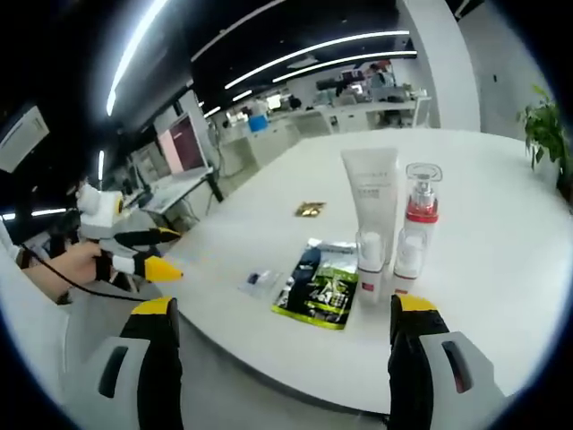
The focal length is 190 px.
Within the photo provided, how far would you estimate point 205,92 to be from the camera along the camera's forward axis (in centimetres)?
379.2

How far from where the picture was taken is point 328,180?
0.567m

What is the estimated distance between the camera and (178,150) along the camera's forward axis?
68.4 cm

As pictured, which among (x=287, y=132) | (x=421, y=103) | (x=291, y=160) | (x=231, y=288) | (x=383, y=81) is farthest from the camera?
(x=383, y=81)

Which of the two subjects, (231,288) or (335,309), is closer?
(335,309)

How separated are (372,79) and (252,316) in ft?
14.971

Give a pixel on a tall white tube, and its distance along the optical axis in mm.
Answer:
(372,202), 187 mm

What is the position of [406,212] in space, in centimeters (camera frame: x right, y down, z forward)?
(12.7, -0.4, 16.6)

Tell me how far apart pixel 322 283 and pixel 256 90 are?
16.371 ft

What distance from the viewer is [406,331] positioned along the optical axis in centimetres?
6.1

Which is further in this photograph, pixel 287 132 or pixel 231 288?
pixel 287 132

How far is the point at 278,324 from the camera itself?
24.0 centimetres

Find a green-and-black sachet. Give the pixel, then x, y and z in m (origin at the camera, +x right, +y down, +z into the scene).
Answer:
(320, 287), at (0.057, 0.106, 0.268)

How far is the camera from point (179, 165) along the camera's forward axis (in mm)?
743

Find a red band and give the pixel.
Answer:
(421, 208)

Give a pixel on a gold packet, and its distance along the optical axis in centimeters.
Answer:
(310,209), 46.5 centimeters

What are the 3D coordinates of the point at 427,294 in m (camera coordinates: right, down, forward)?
(0.197, 0.107, 0.188)

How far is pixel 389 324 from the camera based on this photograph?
18.3 cm

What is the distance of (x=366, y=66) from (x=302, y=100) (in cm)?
184.4

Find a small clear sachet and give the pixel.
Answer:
(261, 282)

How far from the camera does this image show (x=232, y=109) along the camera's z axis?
165.22 inches

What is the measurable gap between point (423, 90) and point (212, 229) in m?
4.733
